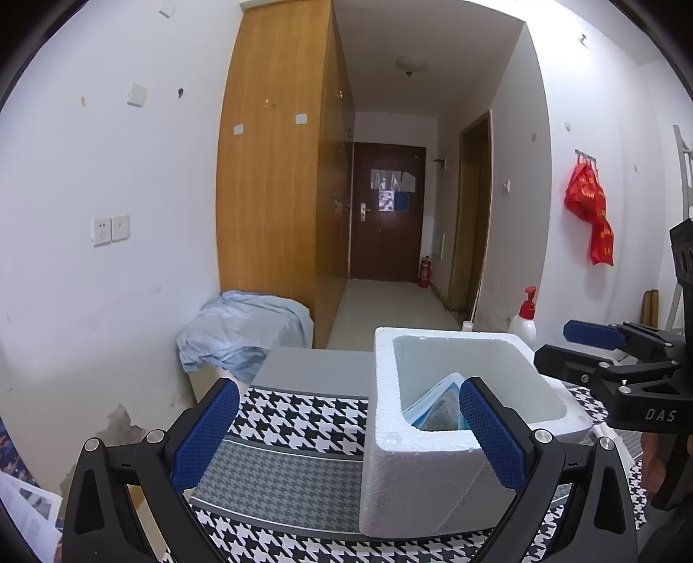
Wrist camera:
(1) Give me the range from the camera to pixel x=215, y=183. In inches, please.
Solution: Approximately 49.0 inches
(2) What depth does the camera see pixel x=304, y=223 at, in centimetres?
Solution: Approximately 131.9 centimetres
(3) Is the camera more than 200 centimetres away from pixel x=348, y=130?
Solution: Yes
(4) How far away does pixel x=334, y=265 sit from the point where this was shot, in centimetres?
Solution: Approximately 223.2 centimetres
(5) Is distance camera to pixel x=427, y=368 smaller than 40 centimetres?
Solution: Yes
